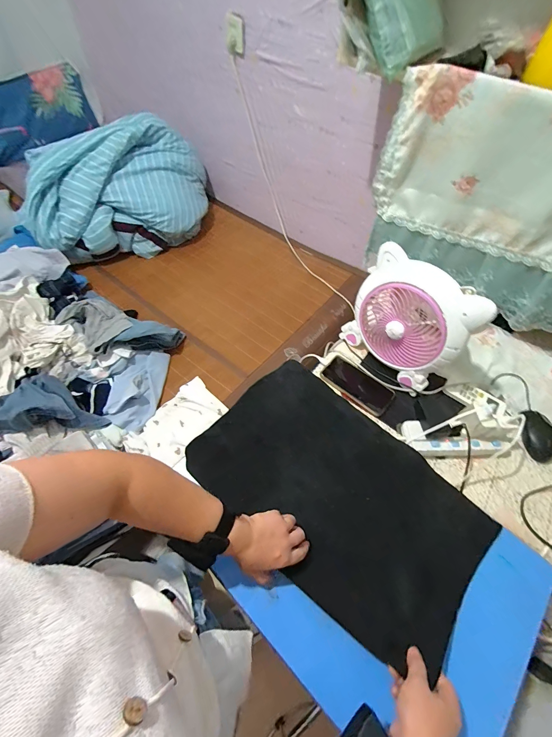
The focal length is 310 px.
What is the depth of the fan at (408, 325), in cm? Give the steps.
Edges: (378, 248), (494, 319)
Real size ≈ 28.2 cm
Apparent size = √((494 − 378)² + (319 − 248)²) = 136 px
Depth = focal length × real size ÷ apparent size = 310 × 28.2 ÷ 136 = 64.3 cm
